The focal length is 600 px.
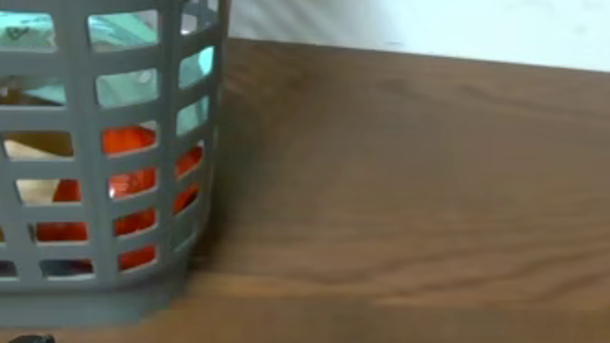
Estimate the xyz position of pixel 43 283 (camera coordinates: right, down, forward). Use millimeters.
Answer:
(-113, 49, 273)

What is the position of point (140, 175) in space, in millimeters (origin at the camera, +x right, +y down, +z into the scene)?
(-66, 1, 252)

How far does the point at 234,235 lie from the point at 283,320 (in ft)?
0.238

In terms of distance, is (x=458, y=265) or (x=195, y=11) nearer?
(x=195, y=11)

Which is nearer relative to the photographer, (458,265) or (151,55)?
(151,55)

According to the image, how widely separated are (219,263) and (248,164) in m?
0.101

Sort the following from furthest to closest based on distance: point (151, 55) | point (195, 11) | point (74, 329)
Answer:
point (74, 329) → point (195, 11) → point (151, 55)

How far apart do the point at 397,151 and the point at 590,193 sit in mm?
148

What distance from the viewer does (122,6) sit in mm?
195

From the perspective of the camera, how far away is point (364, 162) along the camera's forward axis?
1.448ft

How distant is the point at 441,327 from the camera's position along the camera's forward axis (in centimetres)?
31.6

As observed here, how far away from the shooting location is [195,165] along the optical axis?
0.270 meters

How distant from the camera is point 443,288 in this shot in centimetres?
33.9

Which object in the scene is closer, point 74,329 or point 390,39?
point 74,329

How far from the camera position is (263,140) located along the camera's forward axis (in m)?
0.456

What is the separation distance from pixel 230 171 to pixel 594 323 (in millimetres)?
252

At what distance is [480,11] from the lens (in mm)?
588

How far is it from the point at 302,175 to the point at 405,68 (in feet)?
0.704

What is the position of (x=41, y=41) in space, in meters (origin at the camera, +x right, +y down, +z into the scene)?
(-0.085, -0.043, 0.204)

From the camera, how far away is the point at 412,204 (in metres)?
0.402

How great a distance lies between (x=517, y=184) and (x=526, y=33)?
0.780ft

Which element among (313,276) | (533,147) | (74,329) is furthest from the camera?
(533,147)

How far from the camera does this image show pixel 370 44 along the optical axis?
2.017 ft
